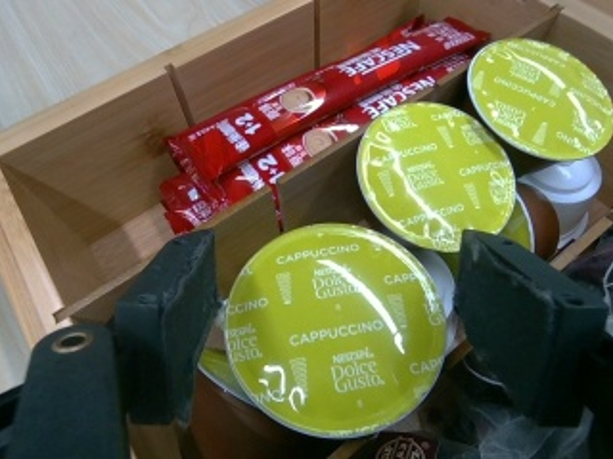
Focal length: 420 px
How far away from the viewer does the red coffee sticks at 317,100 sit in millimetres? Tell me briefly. The distance from the camera to the red coffee sticks at 317,100 is 167 mm.
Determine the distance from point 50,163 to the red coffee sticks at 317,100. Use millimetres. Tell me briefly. Straight-line distance, point 50,163 to the red coffee sticks at 317,100: 104 mm.
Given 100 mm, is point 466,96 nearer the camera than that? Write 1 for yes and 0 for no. 0
